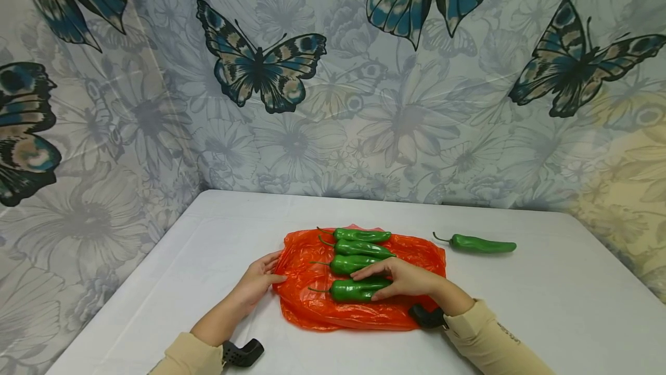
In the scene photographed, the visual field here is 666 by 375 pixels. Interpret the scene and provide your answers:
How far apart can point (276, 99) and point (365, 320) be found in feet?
1.60

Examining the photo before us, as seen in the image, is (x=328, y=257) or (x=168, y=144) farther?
(x=168, y=144)

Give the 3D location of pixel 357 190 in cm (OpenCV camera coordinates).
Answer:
(9.3, 0.9, 69.7)

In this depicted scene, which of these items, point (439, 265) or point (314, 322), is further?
point (439, 265)

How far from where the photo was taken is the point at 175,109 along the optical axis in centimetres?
57.5

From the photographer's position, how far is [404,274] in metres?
0.40

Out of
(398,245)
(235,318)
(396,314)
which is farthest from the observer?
(398,245)

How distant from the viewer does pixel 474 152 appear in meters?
0.57

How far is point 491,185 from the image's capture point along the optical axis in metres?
0.65

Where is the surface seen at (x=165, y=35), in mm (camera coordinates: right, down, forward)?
(-305, -321, 465)

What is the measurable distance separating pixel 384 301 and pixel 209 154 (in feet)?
1.83

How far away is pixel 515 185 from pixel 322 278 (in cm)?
54.4

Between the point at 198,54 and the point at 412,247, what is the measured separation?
60.8 cm

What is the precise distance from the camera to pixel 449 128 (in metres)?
0.51

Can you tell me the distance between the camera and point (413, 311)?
0.41m

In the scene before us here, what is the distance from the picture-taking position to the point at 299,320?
409 millimetres

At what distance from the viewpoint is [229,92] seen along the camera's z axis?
1.647ft

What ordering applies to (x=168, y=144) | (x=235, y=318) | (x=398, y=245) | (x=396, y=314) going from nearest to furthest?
(x=235, y=318) → (x=396, y=314) → (x=398, y=245) → (x=168, y=144)

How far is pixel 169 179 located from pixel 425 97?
618mm

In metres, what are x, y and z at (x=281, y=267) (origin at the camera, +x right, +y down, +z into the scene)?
(-0.085, 0.175, 0.477)

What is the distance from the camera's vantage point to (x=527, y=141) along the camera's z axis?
1.810 ft

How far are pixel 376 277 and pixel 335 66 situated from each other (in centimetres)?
45.6

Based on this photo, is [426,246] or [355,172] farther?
[355,172]
